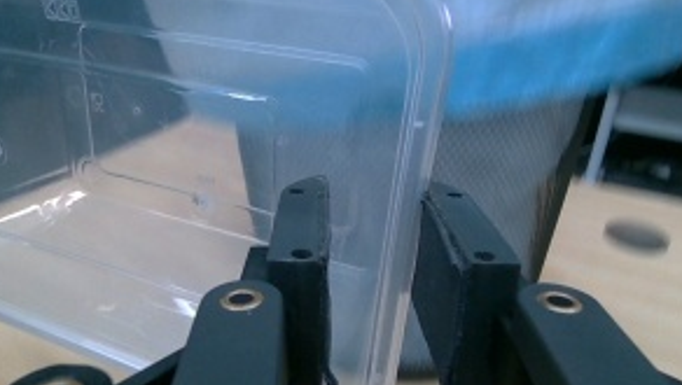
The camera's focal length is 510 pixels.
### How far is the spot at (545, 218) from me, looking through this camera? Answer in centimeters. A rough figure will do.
29 cm

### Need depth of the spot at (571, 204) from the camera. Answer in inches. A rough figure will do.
19 in

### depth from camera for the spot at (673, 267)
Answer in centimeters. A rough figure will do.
39 cm

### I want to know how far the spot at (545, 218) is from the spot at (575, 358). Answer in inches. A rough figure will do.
10 in

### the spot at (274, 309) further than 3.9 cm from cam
Yes

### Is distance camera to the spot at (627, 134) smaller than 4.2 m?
Yes

